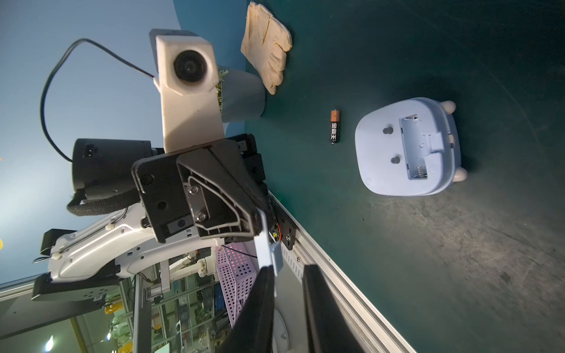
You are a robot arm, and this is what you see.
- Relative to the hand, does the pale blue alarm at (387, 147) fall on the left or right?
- Right.
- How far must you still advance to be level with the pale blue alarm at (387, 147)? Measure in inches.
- 5.2 inches.
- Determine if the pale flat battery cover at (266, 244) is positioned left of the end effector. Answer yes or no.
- Yes.
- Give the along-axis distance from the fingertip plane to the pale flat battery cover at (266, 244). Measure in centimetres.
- 2.1 centimetres.
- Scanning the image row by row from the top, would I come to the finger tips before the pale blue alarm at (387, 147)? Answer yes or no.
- No.
